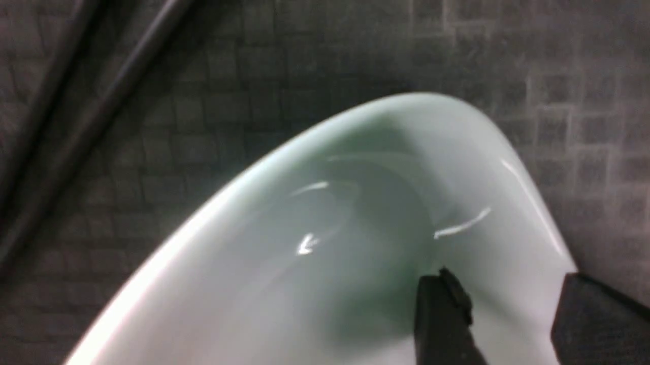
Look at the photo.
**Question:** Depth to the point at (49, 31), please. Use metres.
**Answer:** 0.12 metres

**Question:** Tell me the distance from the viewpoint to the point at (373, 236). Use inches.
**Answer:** 5 inches

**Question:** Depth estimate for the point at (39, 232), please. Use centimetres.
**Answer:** 14 centimetres

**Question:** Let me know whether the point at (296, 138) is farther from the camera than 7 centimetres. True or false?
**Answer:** True

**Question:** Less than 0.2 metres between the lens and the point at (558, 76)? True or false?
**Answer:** True

